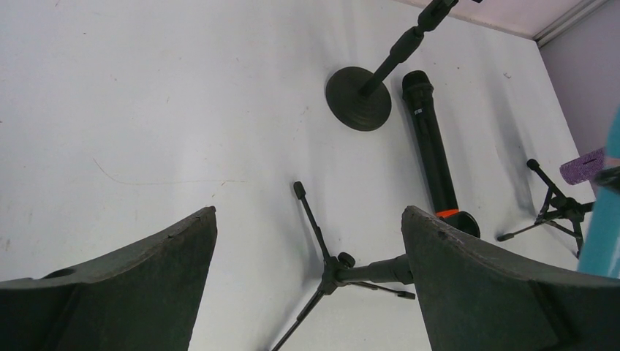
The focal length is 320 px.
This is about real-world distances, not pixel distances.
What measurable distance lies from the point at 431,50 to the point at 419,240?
0.584 meters

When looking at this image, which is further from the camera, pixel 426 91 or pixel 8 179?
pixel 426 91

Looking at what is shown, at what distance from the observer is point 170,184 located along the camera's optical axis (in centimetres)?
35.9

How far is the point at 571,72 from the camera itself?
2.442 feet

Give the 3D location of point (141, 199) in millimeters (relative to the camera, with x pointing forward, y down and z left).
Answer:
(343, 27, 187)

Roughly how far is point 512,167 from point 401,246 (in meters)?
0.306

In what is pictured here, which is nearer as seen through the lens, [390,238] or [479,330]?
[479,330]

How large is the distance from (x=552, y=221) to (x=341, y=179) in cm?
39.4

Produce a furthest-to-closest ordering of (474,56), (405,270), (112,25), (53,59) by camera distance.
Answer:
(474,56), (112,25), (53,59), (405,270)

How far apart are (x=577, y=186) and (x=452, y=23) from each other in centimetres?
42.3

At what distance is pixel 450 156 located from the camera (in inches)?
20.84

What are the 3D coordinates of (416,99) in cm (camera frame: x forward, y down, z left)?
(50.0, -12.1, -16.6)

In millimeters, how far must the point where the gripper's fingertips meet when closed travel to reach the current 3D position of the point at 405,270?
129

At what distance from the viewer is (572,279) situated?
63 mm

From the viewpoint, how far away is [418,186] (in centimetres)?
48.5

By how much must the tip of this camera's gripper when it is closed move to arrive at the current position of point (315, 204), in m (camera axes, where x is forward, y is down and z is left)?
(0.265, 0.019, -0.006)

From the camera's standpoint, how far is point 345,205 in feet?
1.410

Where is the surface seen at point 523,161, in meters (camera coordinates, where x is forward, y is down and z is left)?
(0.596, -0.028, -0.404)

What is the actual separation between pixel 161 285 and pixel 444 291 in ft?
0.293

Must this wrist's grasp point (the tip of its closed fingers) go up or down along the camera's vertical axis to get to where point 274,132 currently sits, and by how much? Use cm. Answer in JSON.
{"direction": "up", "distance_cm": 7.8}

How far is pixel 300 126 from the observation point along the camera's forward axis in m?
0.446

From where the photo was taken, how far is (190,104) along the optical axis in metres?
0.400

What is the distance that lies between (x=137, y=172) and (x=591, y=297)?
386mm

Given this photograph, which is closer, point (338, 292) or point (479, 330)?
point (479, 330)

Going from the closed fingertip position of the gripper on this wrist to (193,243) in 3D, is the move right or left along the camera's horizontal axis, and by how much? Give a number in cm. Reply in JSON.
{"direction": "left", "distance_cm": 4.4}

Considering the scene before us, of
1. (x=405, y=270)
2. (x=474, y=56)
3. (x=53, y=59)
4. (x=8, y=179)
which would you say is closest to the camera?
(x=405, y=270)

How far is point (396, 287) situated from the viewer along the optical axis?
0.413 m
